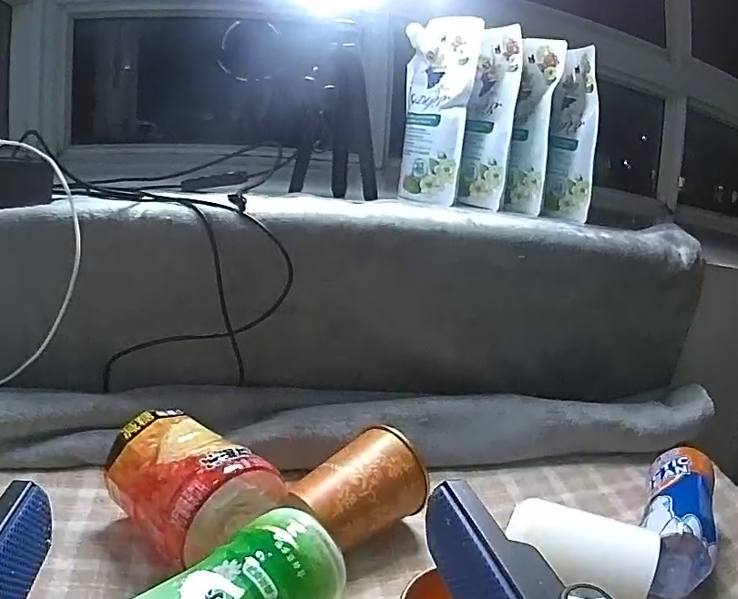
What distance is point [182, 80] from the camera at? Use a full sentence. Point [182, 80] has a depth from the camera of 42.5 in.
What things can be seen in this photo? Pouches, a tripod, cables, a light, cups, bottles, a jar, grey fabric, a checked cloth, gripper jaws and windows
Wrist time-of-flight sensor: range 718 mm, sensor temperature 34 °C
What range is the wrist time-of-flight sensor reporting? 718 mm
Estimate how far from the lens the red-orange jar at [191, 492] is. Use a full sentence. The red-orange jar at [191, 492] is at a depth of 10.8 in.
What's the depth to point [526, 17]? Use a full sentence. The distance from the camera to point [526, 17] is 47.0 in.
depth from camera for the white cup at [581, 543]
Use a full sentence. Looking through the camera, the white cup at [581, 543] is about 11.2 in away.
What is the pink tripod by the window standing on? The tripod is black, not pink, and it stands on the grey-covered ledge.
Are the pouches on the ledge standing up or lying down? They are standing upright.
